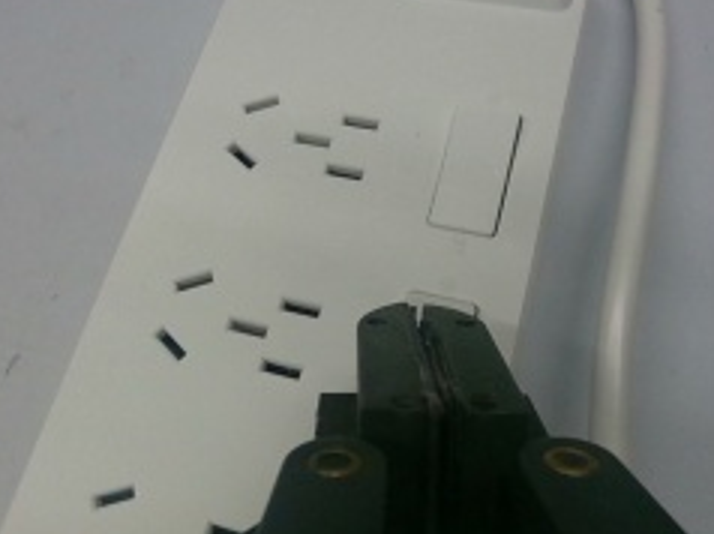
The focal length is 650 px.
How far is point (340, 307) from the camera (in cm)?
12.8
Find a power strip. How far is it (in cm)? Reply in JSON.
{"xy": [349, 181], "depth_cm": 13.7}
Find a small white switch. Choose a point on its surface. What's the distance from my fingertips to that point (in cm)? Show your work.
Where the fingertips would meet: at (410, 358), depth: about 11.2 cm
Small white switch: at (469, 202), depth: about 13.2 cm
Ahead = object depth - fingertip depth = 13.2 - 11.2 = 2.0 cm
Right of the fingertips: about 1.4 cm
Down from the fingertips: about -3.0 cm
Total distance = sqrt(ahead^2 + right^2 + down^2) = sqrt(2.0^2 + 1.4^2 + (-3.0)^2) = 3.9 cm
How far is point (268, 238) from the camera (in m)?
0.135
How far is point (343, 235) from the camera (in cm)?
13.3
